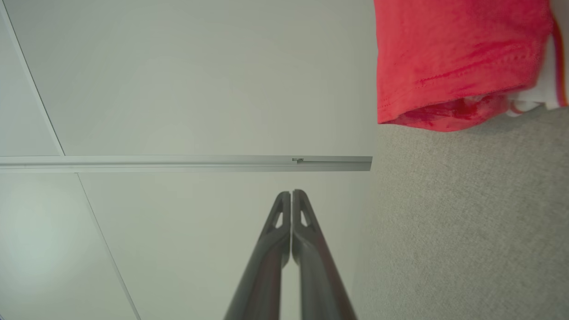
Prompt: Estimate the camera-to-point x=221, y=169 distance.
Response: About 773 millimeters.

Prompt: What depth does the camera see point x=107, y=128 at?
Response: About 724 millimeters.

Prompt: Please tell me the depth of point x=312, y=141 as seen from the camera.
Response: About 719 millimeters.

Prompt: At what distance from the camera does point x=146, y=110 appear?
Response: About 702 millimeters.

